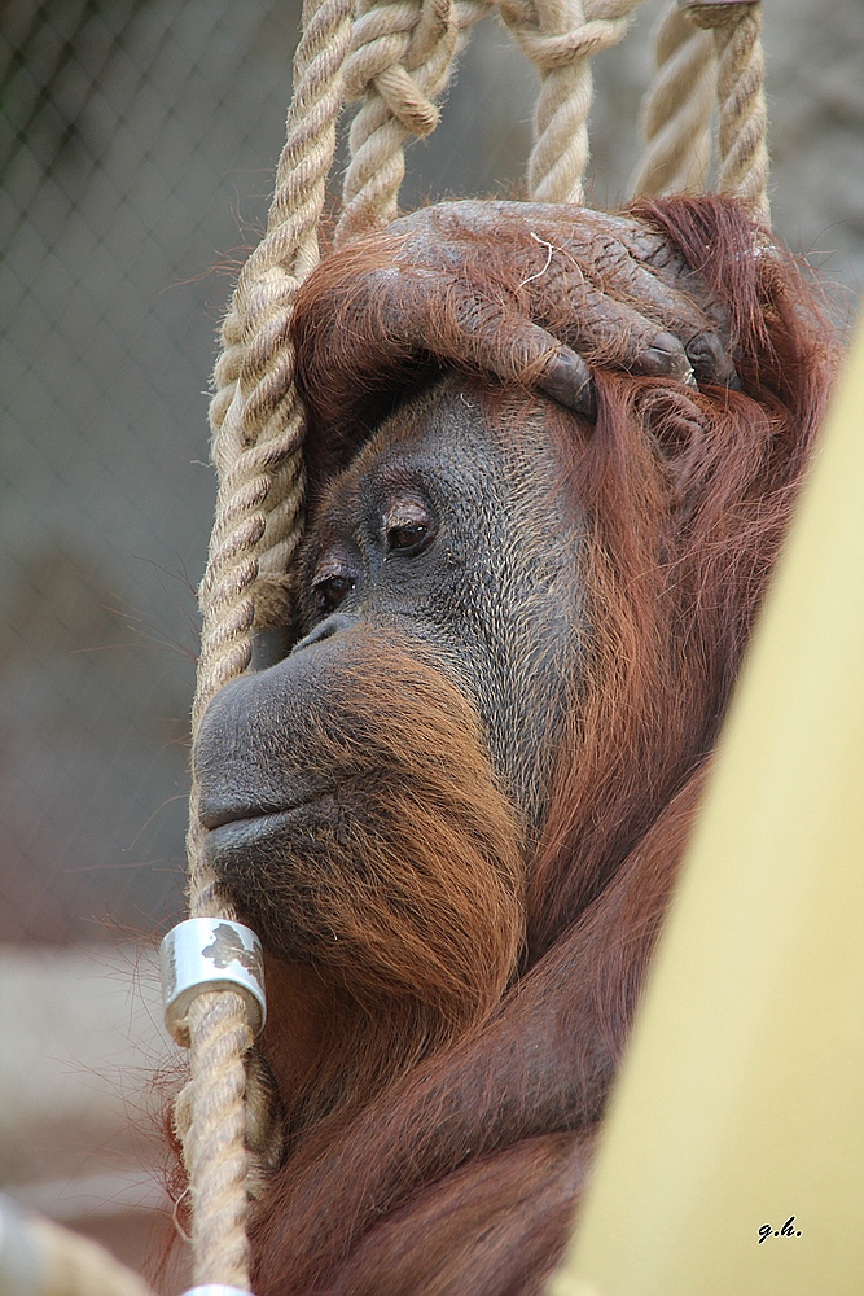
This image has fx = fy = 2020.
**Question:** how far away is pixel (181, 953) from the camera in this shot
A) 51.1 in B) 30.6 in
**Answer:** B

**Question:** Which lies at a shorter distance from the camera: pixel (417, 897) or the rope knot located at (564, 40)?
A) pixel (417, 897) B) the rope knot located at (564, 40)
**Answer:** A

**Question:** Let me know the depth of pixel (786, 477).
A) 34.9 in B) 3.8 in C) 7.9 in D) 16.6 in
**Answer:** A

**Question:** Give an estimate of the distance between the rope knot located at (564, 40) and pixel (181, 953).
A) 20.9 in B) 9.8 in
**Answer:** A

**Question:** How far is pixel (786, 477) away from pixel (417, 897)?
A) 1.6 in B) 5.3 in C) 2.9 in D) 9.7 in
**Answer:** D

